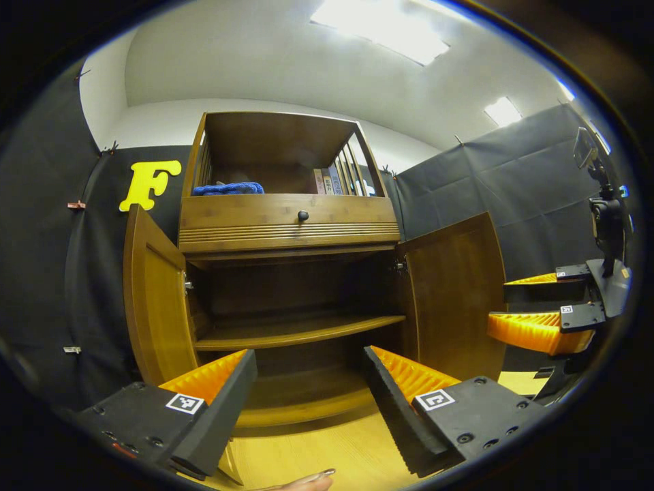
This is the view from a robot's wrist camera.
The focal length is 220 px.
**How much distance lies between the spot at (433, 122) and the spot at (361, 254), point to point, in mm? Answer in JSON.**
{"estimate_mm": 2744}

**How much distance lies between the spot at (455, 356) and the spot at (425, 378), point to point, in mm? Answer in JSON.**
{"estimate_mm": 426}

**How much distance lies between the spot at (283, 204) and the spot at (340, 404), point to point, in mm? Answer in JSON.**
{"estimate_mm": 656}

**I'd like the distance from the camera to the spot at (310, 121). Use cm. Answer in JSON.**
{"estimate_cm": 70.5}

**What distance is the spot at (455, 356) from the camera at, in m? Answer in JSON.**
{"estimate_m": 0.373}

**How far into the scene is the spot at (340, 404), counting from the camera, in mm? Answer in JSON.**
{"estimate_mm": 477}

